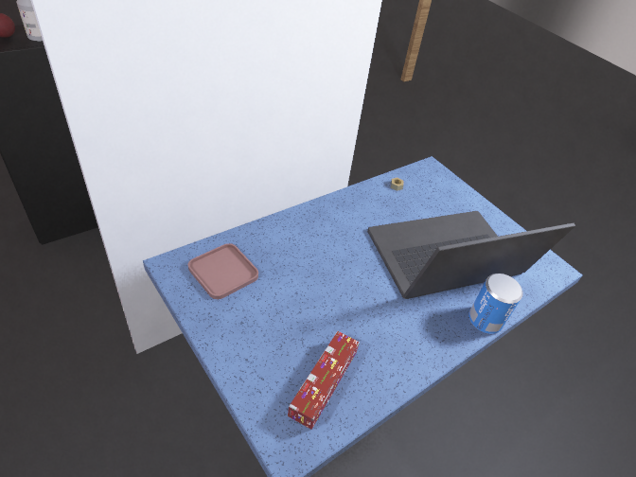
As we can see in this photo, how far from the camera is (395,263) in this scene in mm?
1048

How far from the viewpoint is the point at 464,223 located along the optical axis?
1.167 metres

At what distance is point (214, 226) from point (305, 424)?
2.971ft

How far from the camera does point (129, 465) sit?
4.899 ft

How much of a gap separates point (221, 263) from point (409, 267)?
15.75 inches

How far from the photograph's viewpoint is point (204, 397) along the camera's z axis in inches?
65.38

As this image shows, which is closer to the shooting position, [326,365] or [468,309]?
[326,365]

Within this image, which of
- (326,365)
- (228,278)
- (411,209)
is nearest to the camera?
(326,365)

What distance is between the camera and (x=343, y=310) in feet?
3.143

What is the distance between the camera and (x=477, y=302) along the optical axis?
3.063 feet

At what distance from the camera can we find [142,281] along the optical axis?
1538mm

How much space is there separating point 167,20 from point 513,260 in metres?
0.904

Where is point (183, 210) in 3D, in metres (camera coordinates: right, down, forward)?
(-0.392, -0.082, 1.445)

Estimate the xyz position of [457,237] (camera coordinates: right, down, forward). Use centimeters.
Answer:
(33.7, -0.3, 113.0)

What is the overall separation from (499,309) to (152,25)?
0.931 meters

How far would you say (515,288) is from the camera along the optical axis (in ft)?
2.945

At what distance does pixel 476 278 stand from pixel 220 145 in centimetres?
78.9

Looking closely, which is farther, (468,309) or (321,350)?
(468,309)

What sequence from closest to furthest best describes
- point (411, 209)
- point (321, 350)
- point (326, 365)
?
1. point (326, 365)
2. point (321, 350)
3. point (411, 209)

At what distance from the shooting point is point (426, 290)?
980mm

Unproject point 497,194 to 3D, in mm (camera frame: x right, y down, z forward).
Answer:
(1021, -250, 2651)

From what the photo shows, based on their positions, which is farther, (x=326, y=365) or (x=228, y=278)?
(x=228, y=278)

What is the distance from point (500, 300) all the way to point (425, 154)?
2.096 m
